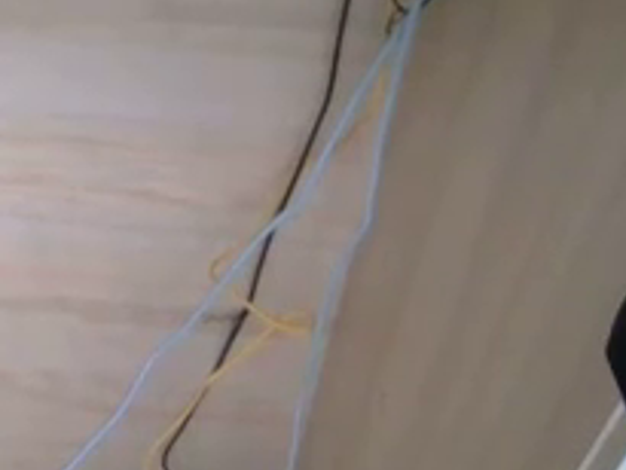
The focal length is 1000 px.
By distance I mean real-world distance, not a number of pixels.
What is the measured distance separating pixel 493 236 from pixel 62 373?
586 mm

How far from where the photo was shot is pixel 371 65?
86.0 cm

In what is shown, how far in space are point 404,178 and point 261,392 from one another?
35.8 cm

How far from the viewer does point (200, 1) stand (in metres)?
0.830

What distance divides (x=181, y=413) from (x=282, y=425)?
4.44 inches

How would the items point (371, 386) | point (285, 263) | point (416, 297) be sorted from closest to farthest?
point (416, 297) → point (371, 386) → point (285, 263)

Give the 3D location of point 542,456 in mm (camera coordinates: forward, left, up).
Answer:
(538, -115, -114)

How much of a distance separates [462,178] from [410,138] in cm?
13.1

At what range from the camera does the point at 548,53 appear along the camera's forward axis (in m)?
0.600

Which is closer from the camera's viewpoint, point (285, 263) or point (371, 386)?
point (371, 386)

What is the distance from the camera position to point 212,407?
1116 mm

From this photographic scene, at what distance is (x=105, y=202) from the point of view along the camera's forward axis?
0.942 m

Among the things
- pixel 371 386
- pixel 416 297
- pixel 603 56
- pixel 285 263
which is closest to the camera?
pixel 603 56

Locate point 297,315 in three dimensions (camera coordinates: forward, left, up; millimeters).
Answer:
(1036, 16, -83)

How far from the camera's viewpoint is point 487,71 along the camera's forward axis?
26.91 inches

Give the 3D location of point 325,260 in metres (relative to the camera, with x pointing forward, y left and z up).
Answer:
(0.989, -0.010, -0.027)

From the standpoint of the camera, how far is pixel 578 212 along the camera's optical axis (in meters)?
0.534

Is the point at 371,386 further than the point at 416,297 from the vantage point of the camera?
Yes

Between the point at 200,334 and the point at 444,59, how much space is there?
411mm

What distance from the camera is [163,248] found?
0.977 meters

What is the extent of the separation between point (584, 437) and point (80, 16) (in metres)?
0.529

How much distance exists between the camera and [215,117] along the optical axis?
894mm

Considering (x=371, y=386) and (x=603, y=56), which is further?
(x=371, y=386)
